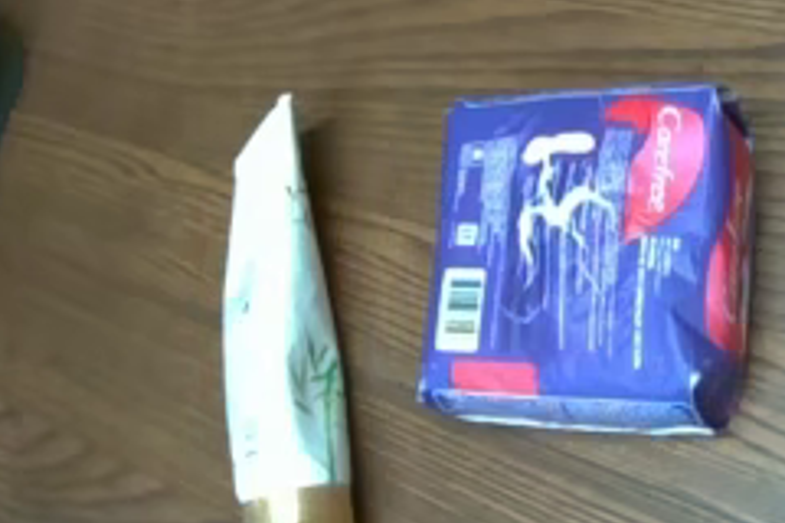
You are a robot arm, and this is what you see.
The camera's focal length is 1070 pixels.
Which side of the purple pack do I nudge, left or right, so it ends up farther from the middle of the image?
Left.

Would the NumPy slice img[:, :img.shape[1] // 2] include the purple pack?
No.

